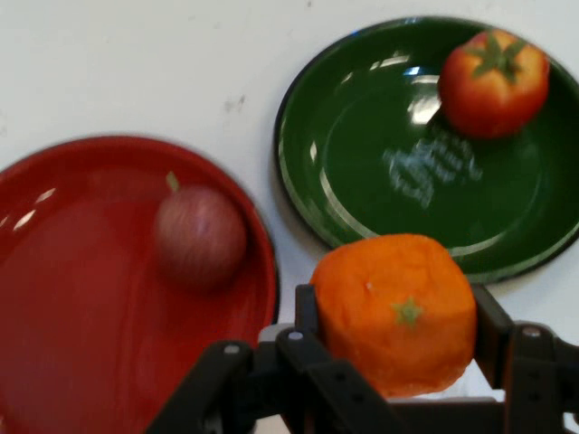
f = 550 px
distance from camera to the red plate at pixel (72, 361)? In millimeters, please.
365 millimeters, roughly.

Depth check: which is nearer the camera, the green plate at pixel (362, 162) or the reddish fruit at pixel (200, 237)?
The reddish fruit is nearer.

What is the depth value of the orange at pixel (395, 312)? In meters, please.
Around 0.154 meters.

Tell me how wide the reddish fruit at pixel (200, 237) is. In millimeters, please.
Looks like 60 millimeters.

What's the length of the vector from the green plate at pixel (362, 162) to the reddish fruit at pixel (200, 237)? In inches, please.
That's roughly 5.6 inches.

